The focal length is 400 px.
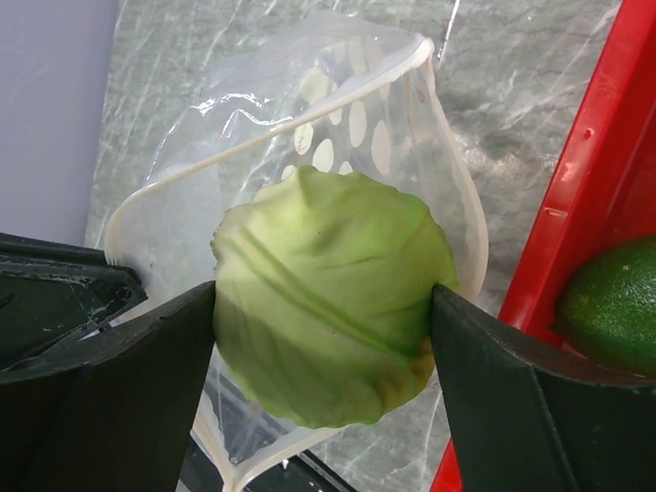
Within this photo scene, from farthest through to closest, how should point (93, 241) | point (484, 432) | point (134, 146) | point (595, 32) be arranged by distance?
point (93, 241), point (134, 146), point (595, 32), point (484, 432)

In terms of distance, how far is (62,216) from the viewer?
61.7 centimetres

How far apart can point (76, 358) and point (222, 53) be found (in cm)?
41.2

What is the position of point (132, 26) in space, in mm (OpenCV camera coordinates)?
(-270, -290, 530)

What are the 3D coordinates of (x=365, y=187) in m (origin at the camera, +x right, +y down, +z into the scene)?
(0.010, -0.019, 0.138)

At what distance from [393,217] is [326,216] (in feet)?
0.073

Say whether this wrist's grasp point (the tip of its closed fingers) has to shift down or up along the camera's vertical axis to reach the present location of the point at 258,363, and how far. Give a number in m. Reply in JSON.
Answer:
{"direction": "down", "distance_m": 0.020}

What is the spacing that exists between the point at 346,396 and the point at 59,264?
10.6cm

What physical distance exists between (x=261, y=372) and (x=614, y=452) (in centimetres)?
9.9

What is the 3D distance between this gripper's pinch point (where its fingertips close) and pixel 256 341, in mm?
32

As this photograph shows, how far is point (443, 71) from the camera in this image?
281 millimetres

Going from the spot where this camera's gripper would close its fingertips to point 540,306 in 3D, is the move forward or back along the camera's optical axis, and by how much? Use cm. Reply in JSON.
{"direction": "forward", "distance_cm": 3.4}

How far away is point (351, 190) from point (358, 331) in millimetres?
46

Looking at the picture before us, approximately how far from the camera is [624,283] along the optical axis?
173 mm

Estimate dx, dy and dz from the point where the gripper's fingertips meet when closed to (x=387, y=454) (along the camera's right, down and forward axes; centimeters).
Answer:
(4.6, 14.6, 16.3)

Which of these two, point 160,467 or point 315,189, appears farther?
point 315,189

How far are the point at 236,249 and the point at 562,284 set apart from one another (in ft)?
0.524

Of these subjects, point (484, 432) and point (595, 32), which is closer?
point (484, 432)

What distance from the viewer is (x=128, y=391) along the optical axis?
8.7 centimetres

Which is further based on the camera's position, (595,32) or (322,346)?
(595,32)

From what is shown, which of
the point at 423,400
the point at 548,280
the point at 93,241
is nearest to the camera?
the point at 548,280

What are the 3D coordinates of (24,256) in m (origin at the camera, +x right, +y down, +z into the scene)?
(-0.102, 0.004, 0.130)

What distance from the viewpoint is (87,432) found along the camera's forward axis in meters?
0.073

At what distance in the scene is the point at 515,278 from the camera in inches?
7.19

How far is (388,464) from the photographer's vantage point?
0.311 metres

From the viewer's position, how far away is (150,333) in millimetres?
97

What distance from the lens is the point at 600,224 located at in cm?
21.7
